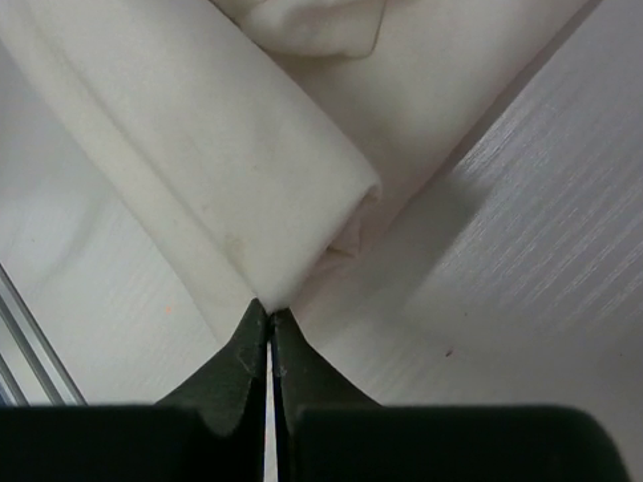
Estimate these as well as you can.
(1) Compute the distance along the gripper's forward axis from the finger tips to the cloth at (x=265, y=167). Roughly is fine. Write numbers in words.
Solution: two centimetres
